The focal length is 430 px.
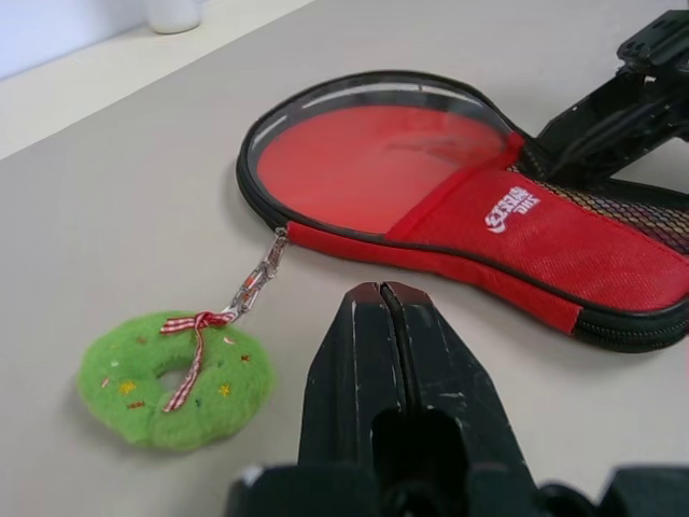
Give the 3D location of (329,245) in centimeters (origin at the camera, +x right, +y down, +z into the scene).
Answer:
(-0.8, -0.9, 21.8)

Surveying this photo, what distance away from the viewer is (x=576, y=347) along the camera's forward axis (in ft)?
0.59

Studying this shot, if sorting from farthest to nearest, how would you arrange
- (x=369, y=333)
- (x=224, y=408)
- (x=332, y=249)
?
(x=332, y=249) → (x=224, y=408) → (x=369, y=333)

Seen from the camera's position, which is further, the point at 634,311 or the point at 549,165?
the point at 549,165

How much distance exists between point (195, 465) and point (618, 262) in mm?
188

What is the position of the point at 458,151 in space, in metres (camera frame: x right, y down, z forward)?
(0.073, -0.072, 0.275)

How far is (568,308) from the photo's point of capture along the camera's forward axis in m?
0.17

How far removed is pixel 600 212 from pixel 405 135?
0.13 m

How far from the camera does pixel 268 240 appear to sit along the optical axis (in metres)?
0.23

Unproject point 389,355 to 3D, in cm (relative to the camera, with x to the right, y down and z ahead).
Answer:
(0.7, 1.5, 6.7)

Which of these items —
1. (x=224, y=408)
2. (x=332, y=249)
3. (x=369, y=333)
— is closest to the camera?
(x=369, y=333)

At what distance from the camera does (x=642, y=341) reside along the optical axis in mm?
166

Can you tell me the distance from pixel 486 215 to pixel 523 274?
3.8 centimetres

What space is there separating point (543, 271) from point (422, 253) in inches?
2.09

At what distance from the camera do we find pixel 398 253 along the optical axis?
0.677ft

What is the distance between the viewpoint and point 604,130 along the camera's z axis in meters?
0.21

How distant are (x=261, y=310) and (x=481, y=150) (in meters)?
0.17

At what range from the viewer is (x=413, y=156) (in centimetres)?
27.5

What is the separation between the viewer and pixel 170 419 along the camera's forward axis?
0.15 meters

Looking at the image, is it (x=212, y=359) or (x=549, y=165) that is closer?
(x=212, y=359)

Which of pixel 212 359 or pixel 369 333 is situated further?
pixel 212 359

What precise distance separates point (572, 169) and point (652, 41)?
0.07 meters

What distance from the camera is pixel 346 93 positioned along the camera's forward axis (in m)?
0.32
